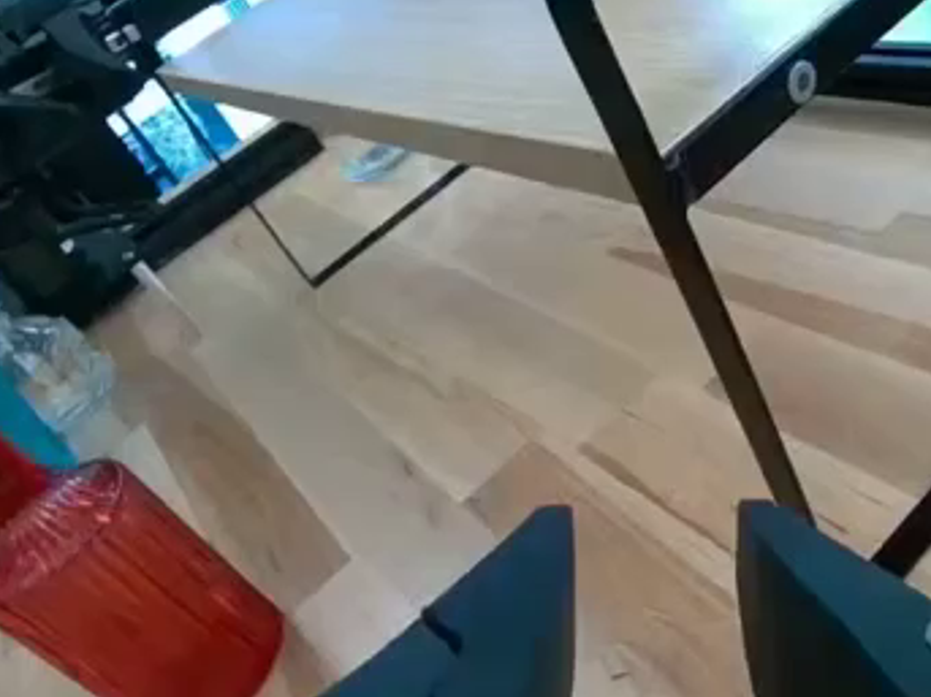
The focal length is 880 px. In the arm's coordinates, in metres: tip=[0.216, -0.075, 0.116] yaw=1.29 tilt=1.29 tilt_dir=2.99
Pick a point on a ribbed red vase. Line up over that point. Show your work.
Ribbed red vase: at (101, 581)
Spot straight below the gripper: below the picture
Offset right in the picture ~ -0.197 m
Offset up in the picture ~ 0.100 m
Picture right, in the arm's axes = (cos(yaw), sin(yaw)) = (cos(1.29), sin(1.29)) = (0.277, 0.961)
Picture up, in the arm's axes = (-sin(yaw), cos(yaw)) = (-0.961, 0.277)
Move = offset right * picture right + offset up * picture up = -0.197 * (0.277, 0.961) + 0.100 * (-0.961, 0.277) = (-0.151, -0.162) m
Goal = tip + move = (0.216, -0.075) + (-0.151, -0.162) = (0.065, -0.237) m
Length of the move = sqrt((-0.151)**2 + (-0.162)**2) = 0.221 m
Lined up already (within 0.02 m)? 0.221 >= 0.02, so no
